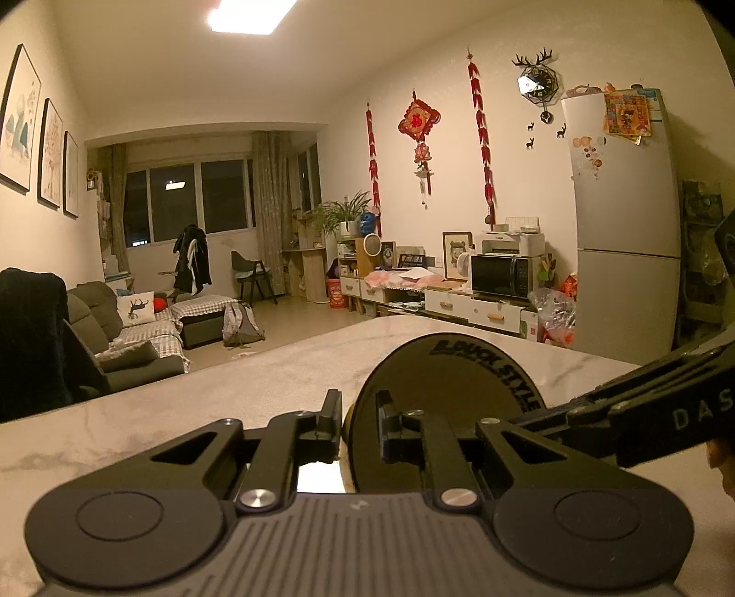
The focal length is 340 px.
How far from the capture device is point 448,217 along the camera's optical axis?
8.725 feet

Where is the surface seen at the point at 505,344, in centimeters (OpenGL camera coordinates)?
(19.9, -3.4, -44.1)

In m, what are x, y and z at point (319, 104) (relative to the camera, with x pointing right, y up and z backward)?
(-0.507, 2.656, -3.618)

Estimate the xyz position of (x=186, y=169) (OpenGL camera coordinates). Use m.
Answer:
(-2.290, 1.979, -3.777)

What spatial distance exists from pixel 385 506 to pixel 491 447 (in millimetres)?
35

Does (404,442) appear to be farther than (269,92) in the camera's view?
No

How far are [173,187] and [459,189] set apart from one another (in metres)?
3.500

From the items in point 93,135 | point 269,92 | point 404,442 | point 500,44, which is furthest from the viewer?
point 269,92

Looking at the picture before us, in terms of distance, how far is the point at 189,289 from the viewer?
3160 mm

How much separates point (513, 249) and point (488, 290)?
321 mm

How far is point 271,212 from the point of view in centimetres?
435.7

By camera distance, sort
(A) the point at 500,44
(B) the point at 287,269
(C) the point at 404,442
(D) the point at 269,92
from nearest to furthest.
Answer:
(C) the point at 404,442
(A) the point at 500,44
(D) the point at 269,92
(B) the point at 287,269

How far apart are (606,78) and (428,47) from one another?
1.659m

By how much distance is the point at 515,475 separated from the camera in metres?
0.064

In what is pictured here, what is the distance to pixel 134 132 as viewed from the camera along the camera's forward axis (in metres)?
2.556

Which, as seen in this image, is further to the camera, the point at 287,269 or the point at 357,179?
the point at 287,269

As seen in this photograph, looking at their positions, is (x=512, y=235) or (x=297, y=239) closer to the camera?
(x=512, y=235)

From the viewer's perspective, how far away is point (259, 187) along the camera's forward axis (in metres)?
4.215

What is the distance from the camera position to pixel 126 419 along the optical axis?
0.957ft

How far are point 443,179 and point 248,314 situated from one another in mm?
2041

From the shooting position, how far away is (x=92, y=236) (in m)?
2.516

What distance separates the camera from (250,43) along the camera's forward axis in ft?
7.009

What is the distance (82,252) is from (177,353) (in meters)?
1.705
